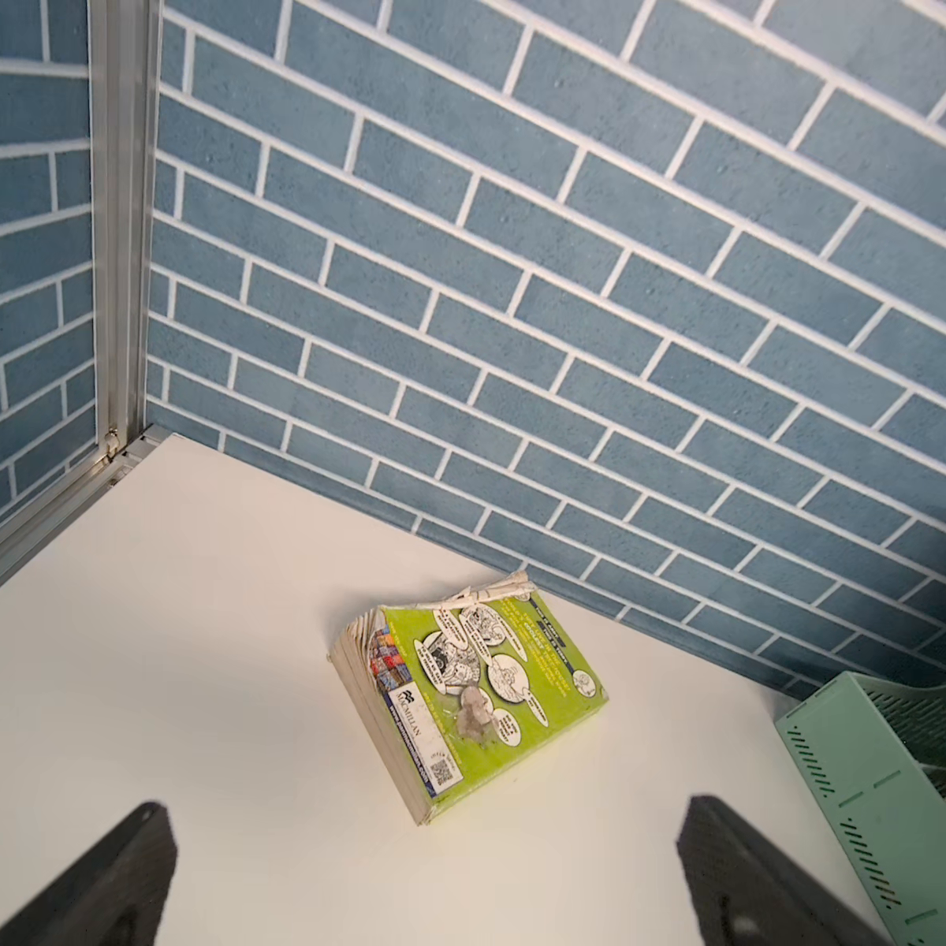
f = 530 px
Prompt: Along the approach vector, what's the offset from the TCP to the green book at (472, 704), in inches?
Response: 8.1

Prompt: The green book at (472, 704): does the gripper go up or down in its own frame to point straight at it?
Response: down

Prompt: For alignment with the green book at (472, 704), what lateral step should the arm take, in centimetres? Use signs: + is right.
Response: 3.1

